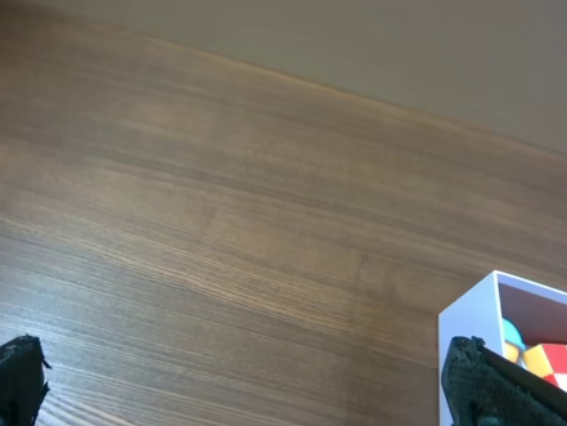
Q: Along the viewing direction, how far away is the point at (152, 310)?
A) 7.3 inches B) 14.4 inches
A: B
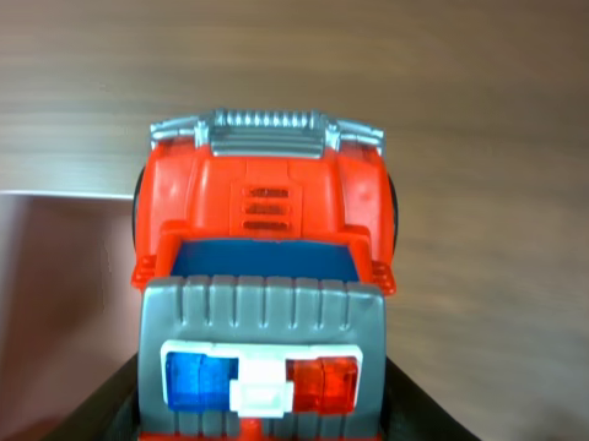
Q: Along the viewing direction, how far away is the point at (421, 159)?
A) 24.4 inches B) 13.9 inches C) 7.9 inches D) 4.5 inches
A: B
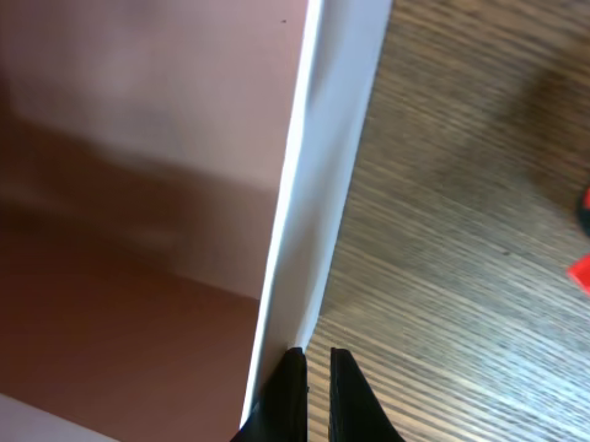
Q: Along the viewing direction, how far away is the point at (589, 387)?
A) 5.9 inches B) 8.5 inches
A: A
